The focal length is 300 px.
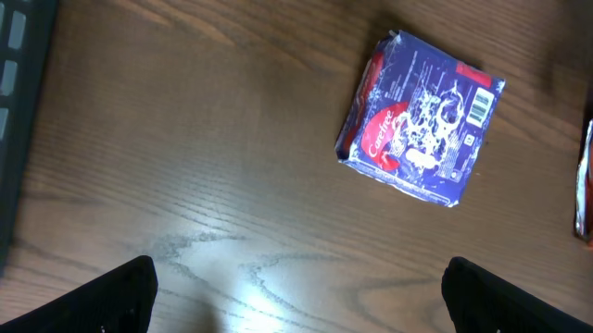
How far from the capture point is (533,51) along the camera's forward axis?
33.1cm

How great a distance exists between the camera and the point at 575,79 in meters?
0.341

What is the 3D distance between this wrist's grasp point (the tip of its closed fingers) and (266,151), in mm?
220

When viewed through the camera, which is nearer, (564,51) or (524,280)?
(564,51)

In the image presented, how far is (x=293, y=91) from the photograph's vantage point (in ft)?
0.997

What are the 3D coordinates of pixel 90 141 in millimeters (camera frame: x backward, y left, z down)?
(-285, 200, -24)

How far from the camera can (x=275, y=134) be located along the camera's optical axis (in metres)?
0.306

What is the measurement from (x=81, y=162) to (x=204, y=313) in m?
0.195

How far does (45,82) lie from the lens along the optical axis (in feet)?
0.901

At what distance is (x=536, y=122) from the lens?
0.340 m

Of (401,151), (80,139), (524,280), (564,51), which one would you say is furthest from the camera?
(524,280)

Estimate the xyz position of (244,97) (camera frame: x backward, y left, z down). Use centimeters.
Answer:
(-29.8, 5.5, -6.9)

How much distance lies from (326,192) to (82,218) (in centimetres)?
24.3

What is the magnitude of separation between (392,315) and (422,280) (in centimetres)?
5.3

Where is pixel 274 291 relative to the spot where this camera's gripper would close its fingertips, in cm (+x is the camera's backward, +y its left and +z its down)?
(-22.8, 2.5, 10.1)

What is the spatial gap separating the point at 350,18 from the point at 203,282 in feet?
1.020

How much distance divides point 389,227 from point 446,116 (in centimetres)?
13.4

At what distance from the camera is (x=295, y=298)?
0.327 metres

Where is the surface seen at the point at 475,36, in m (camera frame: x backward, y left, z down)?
(-0.321, -0.190, -0.141)

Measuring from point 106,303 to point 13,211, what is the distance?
30.3 centimetres

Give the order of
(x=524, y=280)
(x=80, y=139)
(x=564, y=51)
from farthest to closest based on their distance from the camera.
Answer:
1. (x=524, y=280)
2. (x=564, y=51)
3. (x=80, y=139)

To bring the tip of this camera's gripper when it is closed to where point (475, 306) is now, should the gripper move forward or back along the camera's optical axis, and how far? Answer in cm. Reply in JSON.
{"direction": "back", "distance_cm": 1.8}

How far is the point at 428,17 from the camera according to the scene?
31.2cm

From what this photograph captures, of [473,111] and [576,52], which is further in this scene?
[576,52]

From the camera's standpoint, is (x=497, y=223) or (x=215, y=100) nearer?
(x=215, y=100)

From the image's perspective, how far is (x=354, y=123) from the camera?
0.896ft

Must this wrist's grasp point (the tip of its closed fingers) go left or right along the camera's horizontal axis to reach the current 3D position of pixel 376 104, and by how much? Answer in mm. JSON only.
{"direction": "right", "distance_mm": 67}
